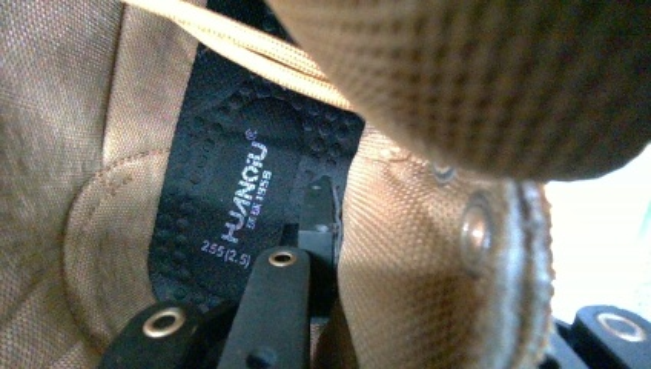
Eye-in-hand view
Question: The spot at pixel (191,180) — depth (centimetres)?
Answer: 11.9 centimetres

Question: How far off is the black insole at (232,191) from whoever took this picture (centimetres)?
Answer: 13.0 centimetres

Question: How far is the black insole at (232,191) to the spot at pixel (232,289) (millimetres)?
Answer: 37 millimetres

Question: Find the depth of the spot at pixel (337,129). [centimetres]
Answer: 12.2 centimetres

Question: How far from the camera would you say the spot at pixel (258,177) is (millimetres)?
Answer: 128 millimetres

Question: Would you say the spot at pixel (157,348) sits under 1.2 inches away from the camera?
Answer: no

